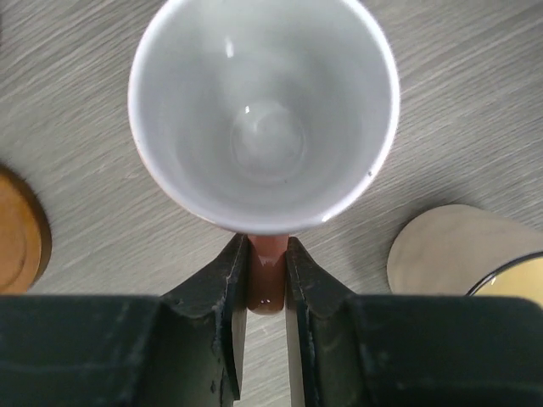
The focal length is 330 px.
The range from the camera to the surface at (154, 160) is 0.102 meters.
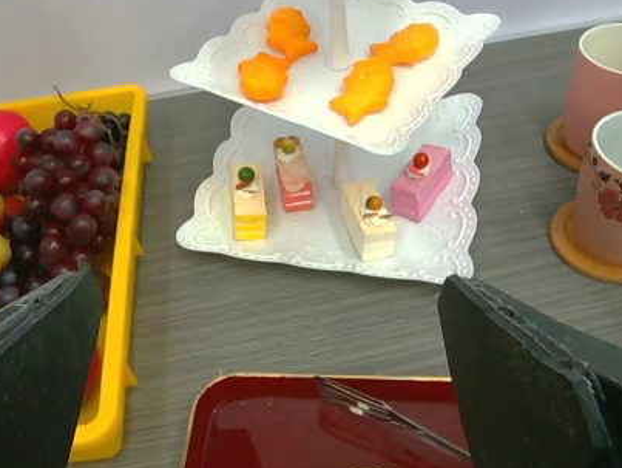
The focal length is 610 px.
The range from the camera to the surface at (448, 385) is 0.419 meters.
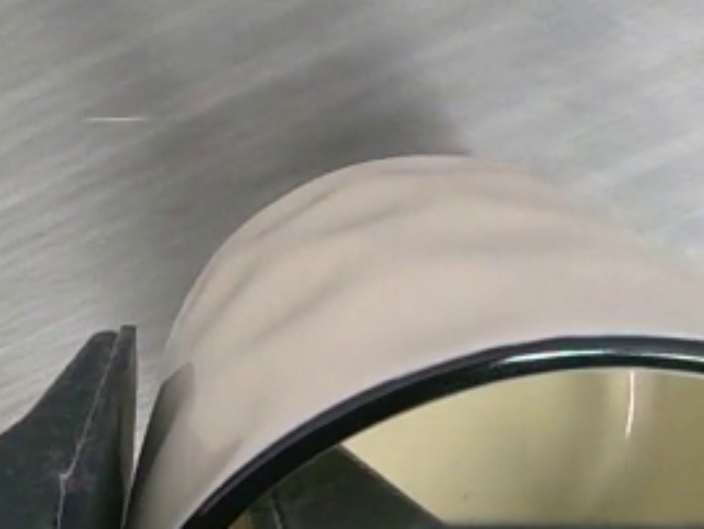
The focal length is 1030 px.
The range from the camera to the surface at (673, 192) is 0.228 meters.
